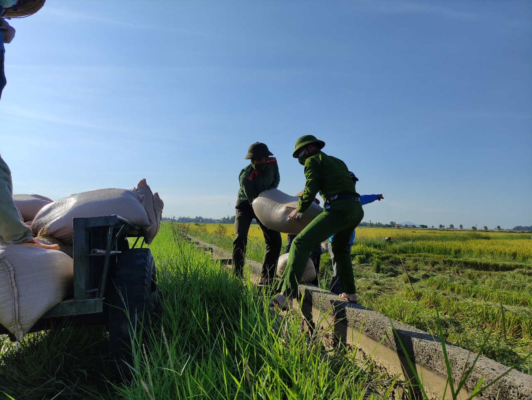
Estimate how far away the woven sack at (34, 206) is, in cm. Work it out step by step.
Opposite edges: (14, 200), (53, 200)
Actual size ~ 34.8 cm
Size in pixels = 53 - 14 = 39 px
Focal length ~ 340 px
Depth = focal length * actual size / size in pixels = 340 * 34.8 / 39 = 303.4 cm
